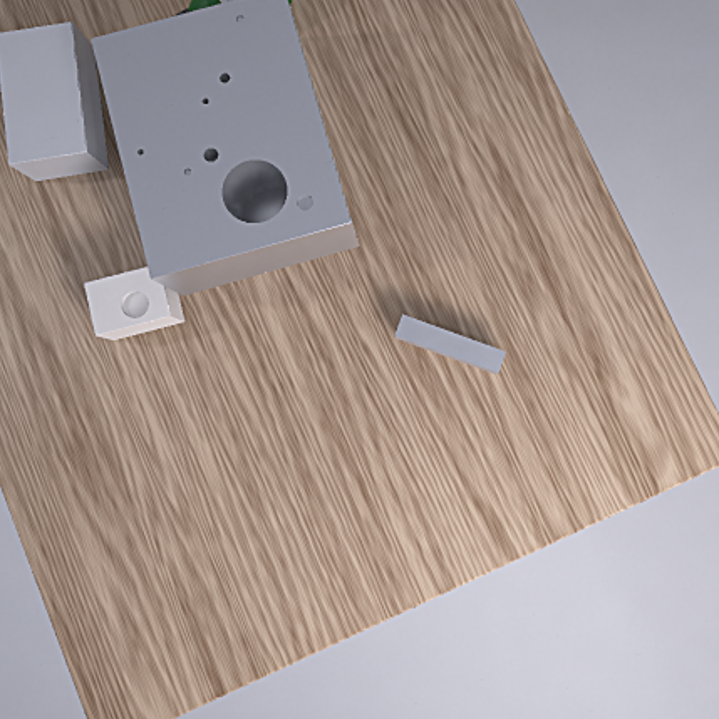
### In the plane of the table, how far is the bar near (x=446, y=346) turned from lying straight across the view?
21 deg.

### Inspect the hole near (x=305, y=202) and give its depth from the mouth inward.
0.2 inches.

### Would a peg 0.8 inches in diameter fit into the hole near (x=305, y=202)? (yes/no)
No.

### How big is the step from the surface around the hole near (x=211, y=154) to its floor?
0.7 inches.

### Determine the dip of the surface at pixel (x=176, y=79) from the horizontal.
0 deg.

